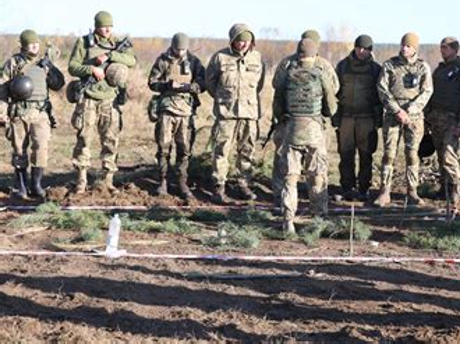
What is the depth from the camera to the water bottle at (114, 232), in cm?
914.8
